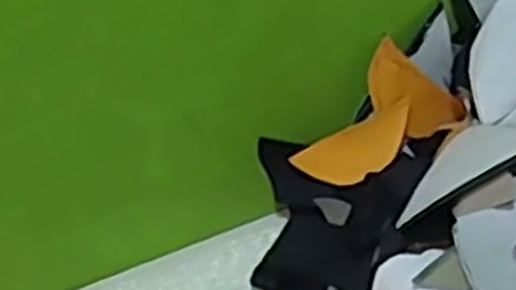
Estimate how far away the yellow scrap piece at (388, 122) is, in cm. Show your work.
Endpoints: (413, 61), (310, 178)
Real size ≈ 12.4 cm
Size in pixels = √((413 - 310)² + (178 - 61)²) = 156 px
Focal length ≈ 940 px
Depth = focal length × real size / size in pixels = 940 × 12.4 / 156 = 74.7 cm
